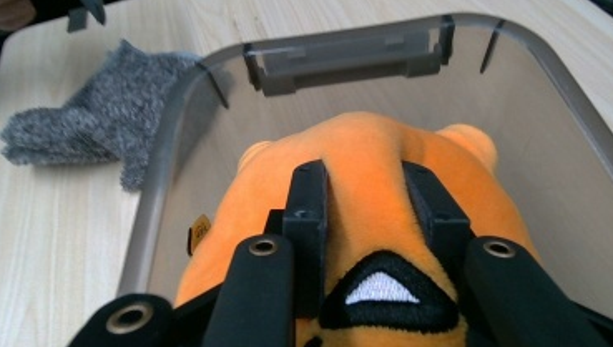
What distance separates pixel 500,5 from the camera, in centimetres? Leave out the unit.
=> 35.3
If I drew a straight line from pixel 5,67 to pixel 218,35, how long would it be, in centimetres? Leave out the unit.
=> 24.2
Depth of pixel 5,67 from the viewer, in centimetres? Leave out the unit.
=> 41.2
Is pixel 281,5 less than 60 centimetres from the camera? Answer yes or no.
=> Yes.
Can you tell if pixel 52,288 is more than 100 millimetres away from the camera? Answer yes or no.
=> Yes.
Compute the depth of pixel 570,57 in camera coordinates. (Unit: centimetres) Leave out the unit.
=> 30.4
